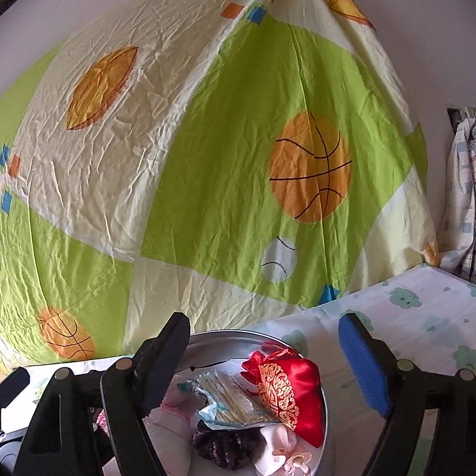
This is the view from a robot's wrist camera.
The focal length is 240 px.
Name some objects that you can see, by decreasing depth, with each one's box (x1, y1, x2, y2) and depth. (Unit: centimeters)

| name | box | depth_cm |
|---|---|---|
| clear plastic packet | [178, 370, 281, 430] | 16.7 |
| red satin pouch | [241, 348, 324, 447] | 16.6 |
| dark purple scrunchie | [192, 420, 261, 471] | 14.4 |

